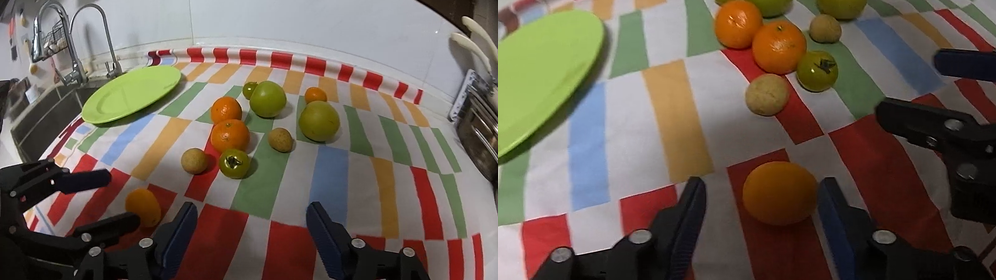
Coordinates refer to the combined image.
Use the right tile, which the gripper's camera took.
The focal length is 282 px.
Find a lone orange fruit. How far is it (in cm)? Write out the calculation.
Pixel: (780, 193)
Endpoints: (776, 226), (781, 161)
Apparent span = sqrt((781 - 776)**2 + (226 - 161)**2) = 65 px
Physical span ~ 3.2 cm
Depth = focal length * physical span / apparent span = 282 * 3.2 / 65 = 13.9 cm
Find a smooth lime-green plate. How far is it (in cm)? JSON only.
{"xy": [522, 89], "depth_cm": 20.2}
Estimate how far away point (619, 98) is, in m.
0.198
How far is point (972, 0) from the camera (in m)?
0.324
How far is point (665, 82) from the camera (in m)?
0.210
